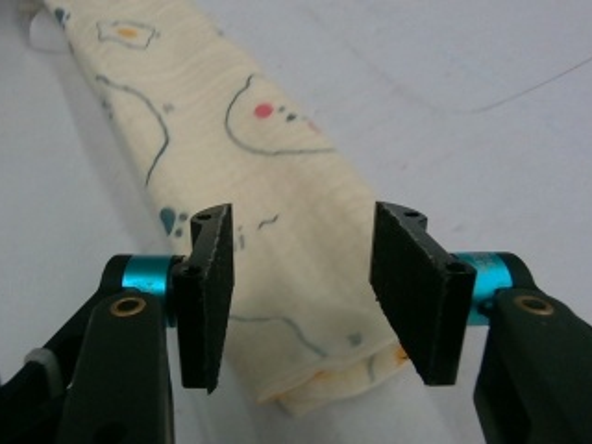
| distance camera to the surface at column 411, row 158 | 17.6 cm |
| the surface at column 585, row 95 depth from viewpoint | 19.6 cm |
| range the surface at column 302, row 74 to the surface at column 19, row 356 | 17.5 cm |
